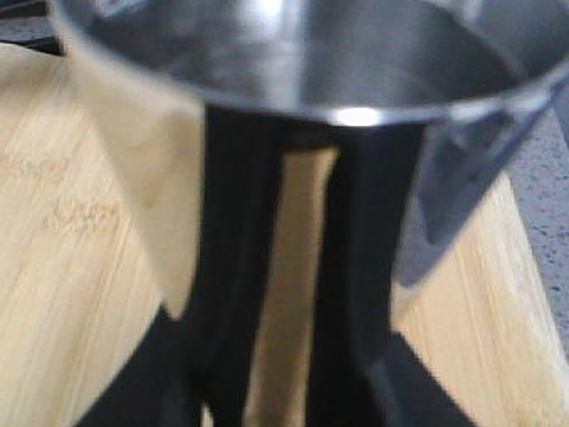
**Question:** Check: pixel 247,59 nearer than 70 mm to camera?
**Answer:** nope

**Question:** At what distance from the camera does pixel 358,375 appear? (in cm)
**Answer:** 8.4

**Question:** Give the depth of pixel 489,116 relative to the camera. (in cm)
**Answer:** 6.3

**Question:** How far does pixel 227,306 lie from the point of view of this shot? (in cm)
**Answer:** 7.4

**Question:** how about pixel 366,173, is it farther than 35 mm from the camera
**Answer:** yep

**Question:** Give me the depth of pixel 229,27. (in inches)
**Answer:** 3.7

